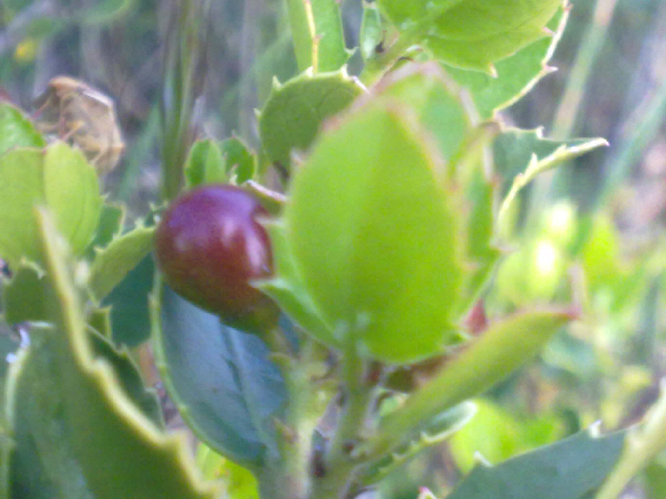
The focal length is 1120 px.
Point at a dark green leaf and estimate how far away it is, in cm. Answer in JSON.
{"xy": [218, 379], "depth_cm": 6.1}
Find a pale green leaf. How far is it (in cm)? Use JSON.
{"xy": [377, 238], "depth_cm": 4.5}
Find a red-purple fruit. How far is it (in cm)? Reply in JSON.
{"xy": [218, 253], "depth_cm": 5.3}
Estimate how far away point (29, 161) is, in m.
0.06
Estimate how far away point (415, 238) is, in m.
0.04
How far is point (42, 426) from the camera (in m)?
0.05
